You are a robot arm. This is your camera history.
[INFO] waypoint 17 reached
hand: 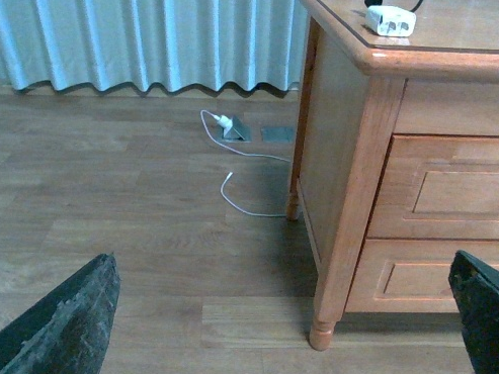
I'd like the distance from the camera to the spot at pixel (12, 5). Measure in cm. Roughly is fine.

About 140cm.

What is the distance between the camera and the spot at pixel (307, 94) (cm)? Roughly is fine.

About 78cm.

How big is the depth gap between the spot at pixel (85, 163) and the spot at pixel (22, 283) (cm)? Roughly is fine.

About 38cm.

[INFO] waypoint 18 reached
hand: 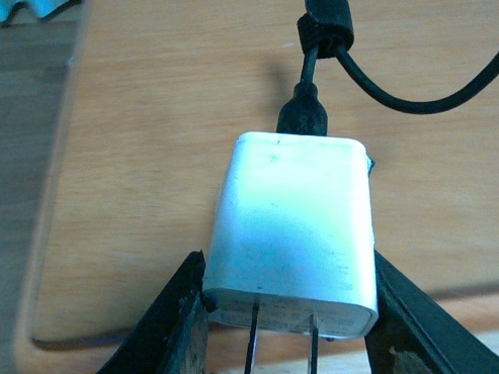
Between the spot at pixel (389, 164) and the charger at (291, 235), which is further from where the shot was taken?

The spot at pixel (389, 164).

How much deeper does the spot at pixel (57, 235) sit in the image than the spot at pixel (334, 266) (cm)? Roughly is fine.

About 7cm.

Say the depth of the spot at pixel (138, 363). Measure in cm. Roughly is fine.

About 7cm.

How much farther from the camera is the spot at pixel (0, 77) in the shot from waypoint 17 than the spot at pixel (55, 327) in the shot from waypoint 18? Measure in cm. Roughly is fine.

141cm.

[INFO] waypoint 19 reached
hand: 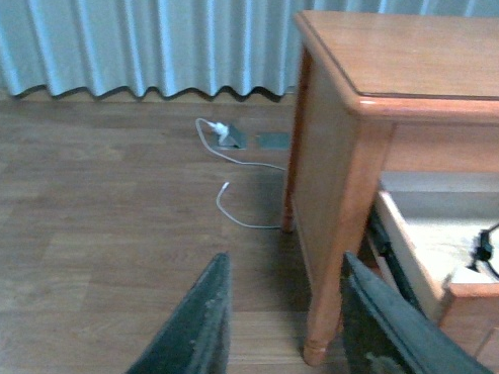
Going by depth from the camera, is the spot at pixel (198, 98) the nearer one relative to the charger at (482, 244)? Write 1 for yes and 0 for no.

0

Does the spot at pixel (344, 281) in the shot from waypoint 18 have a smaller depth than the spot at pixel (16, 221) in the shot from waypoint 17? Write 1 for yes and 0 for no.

1

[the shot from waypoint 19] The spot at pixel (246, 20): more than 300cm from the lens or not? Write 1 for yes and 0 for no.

0

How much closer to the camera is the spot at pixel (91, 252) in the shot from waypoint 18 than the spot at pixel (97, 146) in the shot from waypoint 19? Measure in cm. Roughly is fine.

115cm.

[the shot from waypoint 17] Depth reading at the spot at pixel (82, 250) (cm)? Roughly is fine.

About 87cm.

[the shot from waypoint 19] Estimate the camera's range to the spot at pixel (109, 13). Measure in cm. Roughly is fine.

About 144cm.

